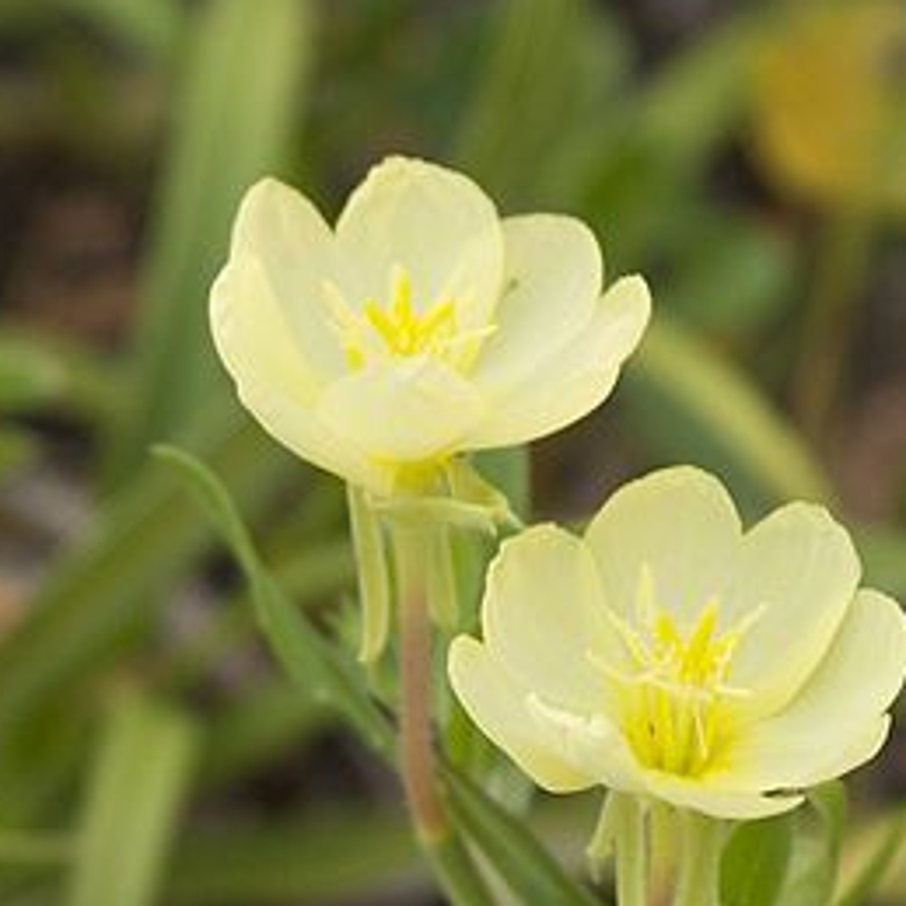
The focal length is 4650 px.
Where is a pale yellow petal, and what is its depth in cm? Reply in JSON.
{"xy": [641, 781], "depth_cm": 34.6}
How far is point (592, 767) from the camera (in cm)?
34.5
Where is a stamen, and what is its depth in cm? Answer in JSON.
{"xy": [676, 683], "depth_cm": 36.0}
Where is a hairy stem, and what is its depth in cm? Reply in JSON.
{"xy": [418, 694], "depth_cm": 37.9}
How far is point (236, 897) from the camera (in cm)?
59.6
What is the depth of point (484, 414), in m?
0.358
